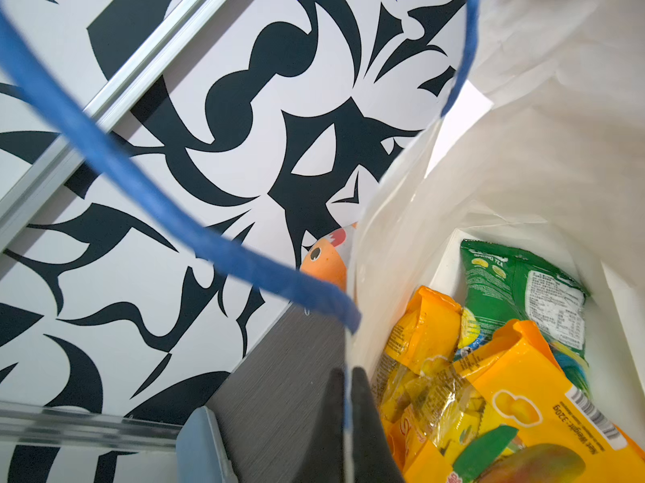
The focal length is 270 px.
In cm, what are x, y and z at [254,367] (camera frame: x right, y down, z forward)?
(-12.9, 22.8, 54.2)

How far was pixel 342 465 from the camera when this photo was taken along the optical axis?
7.0 centimetres

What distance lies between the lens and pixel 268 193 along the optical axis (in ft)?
1.642

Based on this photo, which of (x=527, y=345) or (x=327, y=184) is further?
(x=327, y=184)

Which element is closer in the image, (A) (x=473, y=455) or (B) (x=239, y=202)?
(A) (x=473, y=455)

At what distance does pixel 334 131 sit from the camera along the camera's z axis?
1.675ft

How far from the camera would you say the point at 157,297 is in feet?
1.602

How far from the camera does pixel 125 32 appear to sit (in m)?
0.335

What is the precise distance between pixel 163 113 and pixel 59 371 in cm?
41.6

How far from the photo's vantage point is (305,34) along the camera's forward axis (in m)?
0.429

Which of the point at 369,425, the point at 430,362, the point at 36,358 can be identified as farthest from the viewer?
the point at 36,358

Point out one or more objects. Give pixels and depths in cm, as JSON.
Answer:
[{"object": "big yellow-orange packet", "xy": [533, 401], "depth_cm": 17.3}, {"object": "green packet", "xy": [513, 284], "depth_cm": 22.6}]

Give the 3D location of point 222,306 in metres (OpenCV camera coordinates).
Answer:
(-0.193, 0.119, 0.548)

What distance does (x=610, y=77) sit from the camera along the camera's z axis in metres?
0.098

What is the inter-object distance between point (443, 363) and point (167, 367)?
52.9cm

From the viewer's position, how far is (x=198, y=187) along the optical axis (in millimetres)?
448

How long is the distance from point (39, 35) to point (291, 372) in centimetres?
51.8

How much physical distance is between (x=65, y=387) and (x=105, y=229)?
0.272 metres
